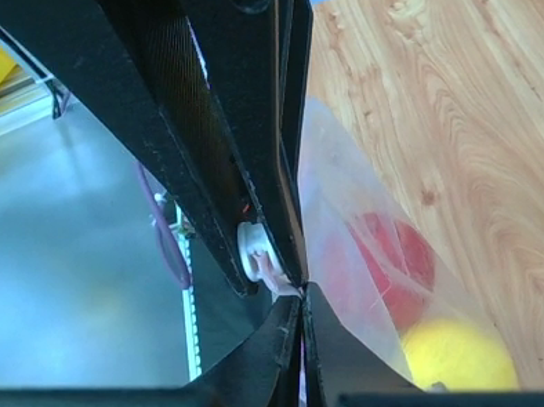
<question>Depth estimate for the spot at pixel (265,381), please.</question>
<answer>3.1 in</answer>
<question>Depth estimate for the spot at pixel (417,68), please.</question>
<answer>23.4 in</answer>
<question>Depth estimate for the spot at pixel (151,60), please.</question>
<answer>4.0 in</answer>
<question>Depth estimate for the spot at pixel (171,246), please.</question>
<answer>22.8 in</answer>
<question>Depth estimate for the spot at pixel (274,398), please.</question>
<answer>2.8 in</answer>
